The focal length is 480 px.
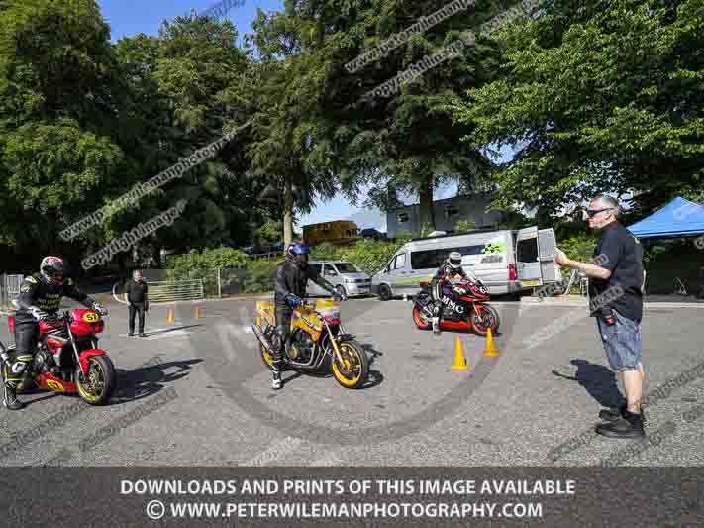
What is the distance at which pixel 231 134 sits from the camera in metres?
36.6

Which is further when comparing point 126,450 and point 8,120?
point 8,120

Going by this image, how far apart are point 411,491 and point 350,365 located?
9.09 feet

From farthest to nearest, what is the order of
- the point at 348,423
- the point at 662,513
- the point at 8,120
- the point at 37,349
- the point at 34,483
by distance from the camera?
the point at 8,120 > the point at 37,349 > the point at 348,423 > the point at 34,483 > the point at 662,513

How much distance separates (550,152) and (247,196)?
85.5 ft

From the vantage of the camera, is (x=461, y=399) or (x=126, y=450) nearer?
(x=126, y=450)

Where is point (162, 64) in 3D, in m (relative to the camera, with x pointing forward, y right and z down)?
(37.08, -14.65, -15.41)

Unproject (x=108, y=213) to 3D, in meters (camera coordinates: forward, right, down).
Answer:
(26.53, -13.51, -2.80)

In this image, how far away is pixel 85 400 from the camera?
5.63 m

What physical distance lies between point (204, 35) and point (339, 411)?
143ft

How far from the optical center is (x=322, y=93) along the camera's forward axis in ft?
93.6

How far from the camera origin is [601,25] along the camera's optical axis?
20437 mm

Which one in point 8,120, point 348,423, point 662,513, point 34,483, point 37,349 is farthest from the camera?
point 8,120

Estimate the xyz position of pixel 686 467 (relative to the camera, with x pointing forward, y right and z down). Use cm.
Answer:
(351, 243, 148)

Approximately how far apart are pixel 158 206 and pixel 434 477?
110 ft

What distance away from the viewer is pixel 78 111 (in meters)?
28.9

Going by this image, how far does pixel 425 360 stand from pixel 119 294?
26114 mm

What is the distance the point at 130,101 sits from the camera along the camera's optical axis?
32.2 m

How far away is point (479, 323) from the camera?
32.2ft

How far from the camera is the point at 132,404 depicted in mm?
5614

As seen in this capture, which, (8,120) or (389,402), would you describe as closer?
(389,402)

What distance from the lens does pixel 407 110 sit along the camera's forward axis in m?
26.1

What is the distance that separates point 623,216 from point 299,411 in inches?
859
